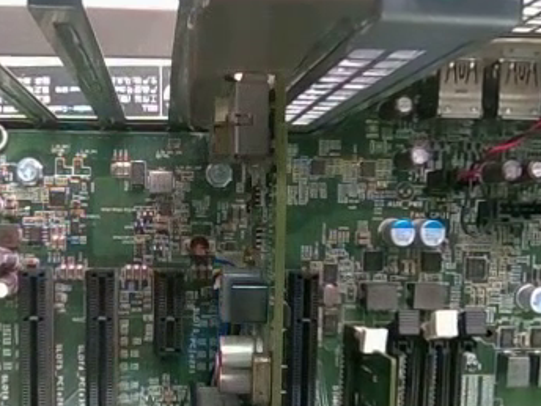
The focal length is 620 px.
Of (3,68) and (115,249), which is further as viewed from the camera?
(115,249)

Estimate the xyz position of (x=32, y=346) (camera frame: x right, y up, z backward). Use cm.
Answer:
(-7.2, -4.3, -17.7)

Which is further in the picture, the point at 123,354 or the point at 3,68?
the point at 123,354

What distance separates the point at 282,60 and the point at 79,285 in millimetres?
106

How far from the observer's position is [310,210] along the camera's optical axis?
0.198 metres

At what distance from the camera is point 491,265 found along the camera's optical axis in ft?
0.681

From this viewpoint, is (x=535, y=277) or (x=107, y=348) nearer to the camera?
(x=107, y=348)

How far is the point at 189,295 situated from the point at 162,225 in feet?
0.076

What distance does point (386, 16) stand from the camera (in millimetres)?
90

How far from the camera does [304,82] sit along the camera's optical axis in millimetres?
130

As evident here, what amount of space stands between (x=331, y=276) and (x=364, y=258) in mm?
12

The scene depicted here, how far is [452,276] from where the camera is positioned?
0.205 m

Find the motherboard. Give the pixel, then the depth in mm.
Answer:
[125,241], 188 mm

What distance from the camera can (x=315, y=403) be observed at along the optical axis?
0.196 metres

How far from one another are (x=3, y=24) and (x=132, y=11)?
2.0 cm

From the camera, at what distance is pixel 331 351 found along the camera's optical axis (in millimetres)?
198

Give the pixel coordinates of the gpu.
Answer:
(277,353)

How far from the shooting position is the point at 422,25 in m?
0.093

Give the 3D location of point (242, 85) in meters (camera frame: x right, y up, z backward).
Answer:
(-0.006, 0.023, -0.124)
